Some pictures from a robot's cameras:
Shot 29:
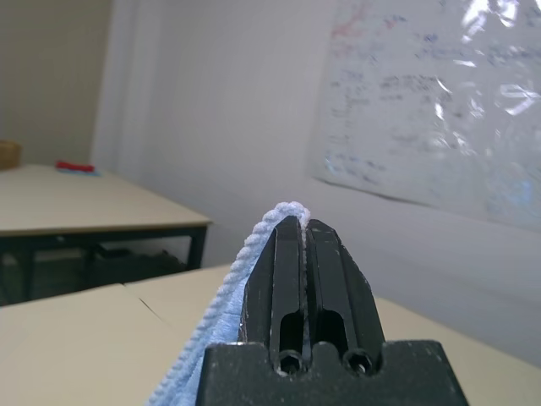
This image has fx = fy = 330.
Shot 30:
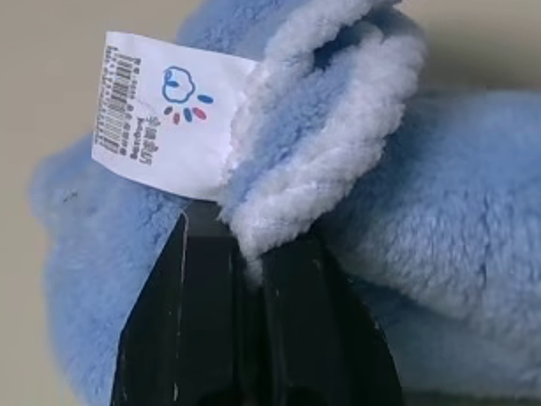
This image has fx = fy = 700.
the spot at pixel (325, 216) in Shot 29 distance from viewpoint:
1.53 m
